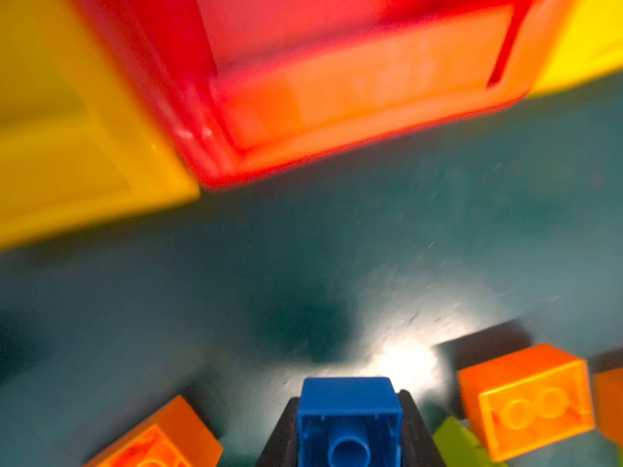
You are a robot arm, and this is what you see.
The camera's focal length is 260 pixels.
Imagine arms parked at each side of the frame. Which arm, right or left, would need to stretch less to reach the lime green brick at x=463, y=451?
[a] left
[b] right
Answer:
b
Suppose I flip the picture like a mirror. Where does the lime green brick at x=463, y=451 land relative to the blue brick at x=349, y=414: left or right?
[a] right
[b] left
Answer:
b
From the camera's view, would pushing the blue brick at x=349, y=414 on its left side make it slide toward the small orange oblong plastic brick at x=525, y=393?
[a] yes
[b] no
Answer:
a
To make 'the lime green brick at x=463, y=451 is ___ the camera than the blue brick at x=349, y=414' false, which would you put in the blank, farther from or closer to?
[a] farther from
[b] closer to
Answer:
b
